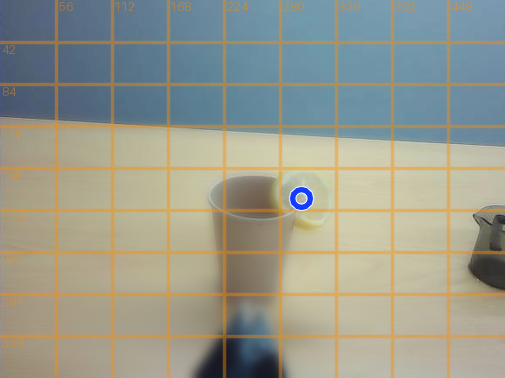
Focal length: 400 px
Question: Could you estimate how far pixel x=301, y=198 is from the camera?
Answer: 31.3 centimeters

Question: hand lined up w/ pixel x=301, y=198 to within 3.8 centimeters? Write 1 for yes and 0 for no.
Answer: 0

